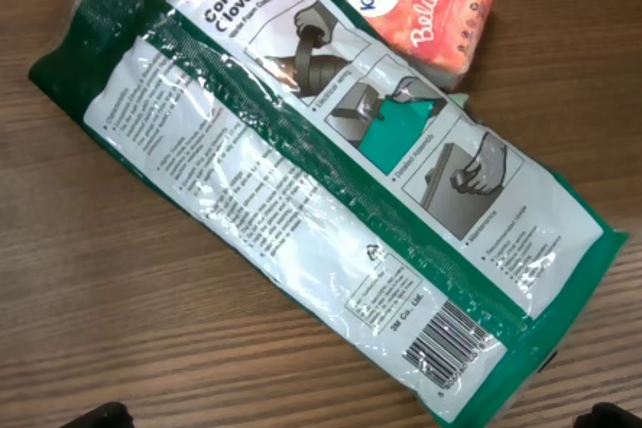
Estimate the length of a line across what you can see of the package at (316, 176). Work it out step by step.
Physical size ~ 12.0 cm
Edges: (249, 259), (408, 66)
Size in pixels = sqrt((408 - 249)**2 + (259 - 66)**2) = 250 px
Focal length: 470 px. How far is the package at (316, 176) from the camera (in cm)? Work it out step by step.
Distance from the camera = focal length * physical size / size in pixels = 470 * 12.0 / 250 = 22.6 cm
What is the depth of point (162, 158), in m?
0.223
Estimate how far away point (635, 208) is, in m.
0.287
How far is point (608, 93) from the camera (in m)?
0.289
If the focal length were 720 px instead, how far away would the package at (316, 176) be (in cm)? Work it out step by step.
Distance from the camera = focal length * physical size / size in pixels = 720 * 12.0 / 250 = 34.6 cm
